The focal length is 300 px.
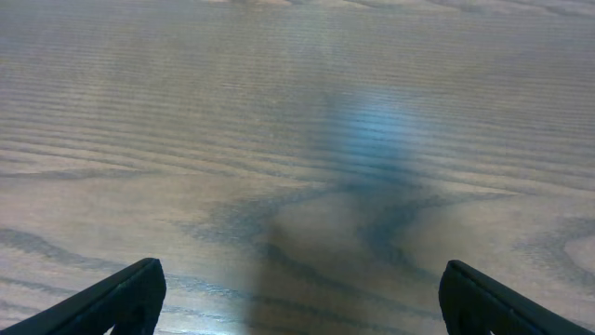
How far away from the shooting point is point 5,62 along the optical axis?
10.20 inches

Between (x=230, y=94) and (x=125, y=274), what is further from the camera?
(x=230, y=94)

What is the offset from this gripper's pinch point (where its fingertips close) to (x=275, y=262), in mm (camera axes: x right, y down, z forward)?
(-14, 26, 94)

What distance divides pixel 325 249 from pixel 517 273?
0.390 feet

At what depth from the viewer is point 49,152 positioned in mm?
223

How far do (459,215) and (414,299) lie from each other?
64mm

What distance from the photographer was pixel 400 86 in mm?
244

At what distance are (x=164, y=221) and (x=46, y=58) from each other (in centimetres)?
19.5

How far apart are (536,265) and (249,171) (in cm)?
19.4

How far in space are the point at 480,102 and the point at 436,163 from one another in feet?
0.224

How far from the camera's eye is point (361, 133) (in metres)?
0.226

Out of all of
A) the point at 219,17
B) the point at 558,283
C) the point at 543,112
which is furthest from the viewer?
the point at 219,17

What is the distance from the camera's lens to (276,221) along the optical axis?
0.656 ft

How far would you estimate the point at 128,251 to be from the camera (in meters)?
0.193

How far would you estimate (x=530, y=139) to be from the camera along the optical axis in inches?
8.76

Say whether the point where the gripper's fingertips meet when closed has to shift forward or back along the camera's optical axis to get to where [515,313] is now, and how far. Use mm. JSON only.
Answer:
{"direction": "back", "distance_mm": 31}

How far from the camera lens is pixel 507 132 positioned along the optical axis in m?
0.225

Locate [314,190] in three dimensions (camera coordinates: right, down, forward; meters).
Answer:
(0.010, 0.015, 0.208)

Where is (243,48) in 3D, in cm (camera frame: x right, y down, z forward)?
(-4.9, -10.3, 26.1)

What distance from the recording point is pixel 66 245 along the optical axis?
7.69 inches

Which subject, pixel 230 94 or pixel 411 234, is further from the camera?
pixel 230 94

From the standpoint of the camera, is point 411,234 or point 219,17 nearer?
point 411,234

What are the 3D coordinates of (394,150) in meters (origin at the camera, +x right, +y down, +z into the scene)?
(0.069, -0.013, 0.220)

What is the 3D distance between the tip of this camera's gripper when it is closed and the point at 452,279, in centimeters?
4.7

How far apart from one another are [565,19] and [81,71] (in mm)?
431

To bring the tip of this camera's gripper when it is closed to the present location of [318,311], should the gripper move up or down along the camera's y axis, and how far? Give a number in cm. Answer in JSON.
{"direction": "down", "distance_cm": 5.1}

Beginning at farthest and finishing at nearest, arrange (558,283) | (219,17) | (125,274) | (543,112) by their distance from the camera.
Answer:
(219,17) > (543,112) > (558,283) > (125,274)
